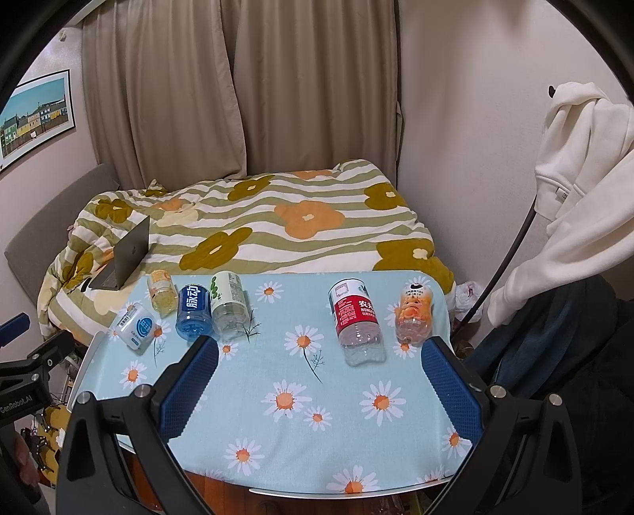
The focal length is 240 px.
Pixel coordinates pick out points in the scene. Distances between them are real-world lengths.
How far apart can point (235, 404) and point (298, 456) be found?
11.8 cm

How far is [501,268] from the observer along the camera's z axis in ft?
1.420

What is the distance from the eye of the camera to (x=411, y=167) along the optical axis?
1.235 m

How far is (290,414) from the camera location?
0.290 metres

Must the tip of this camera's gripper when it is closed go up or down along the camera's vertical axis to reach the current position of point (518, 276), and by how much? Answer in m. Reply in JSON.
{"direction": "up", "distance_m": 0.029}

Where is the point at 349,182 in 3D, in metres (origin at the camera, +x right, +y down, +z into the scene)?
(0.174, -0.479, 1.259)

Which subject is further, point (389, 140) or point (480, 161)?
point (389, 140)

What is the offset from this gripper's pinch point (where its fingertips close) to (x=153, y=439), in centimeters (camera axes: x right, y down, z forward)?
(-4.7, 1.1, -8.5)

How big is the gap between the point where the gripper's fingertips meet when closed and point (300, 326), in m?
0.280

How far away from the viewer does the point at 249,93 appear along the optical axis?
1121 mm

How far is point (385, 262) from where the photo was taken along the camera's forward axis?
2.071 ft

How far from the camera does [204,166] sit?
1.396 meters

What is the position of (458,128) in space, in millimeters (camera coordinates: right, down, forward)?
(557, -563, 725)

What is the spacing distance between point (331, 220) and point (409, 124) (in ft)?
2.610

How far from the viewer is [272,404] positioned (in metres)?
0.301

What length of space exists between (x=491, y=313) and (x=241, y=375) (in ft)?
1.208

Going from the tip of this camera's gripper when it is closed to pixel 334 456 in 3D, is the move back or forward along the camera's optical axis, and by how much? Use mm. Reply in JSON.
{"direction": "forward", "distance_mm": 112}

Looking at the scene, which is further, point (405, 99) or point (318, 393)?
point (405, 99)

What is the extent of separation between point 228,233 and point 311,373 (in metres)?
0.759

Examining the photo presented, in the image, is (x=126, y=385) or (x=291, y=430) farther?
(x=126, y=385)

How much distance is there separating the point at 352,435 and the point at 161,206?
4.647 feet

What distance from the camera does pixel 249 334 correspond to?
0.391 meters

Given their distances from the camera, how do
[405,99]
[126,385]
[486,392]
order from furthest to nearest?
1. [405,99]
2. [126,385]
3. [486,392]

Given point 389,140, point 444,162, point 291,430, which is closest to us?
point 291,430

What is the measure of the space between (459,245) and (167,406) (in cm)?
102.9

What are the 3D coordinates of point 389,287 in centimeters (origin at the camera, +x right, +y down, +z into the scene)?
(13.9, 3.4, 45.8)

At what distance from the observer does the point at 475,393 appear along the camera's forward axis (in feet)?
0.210
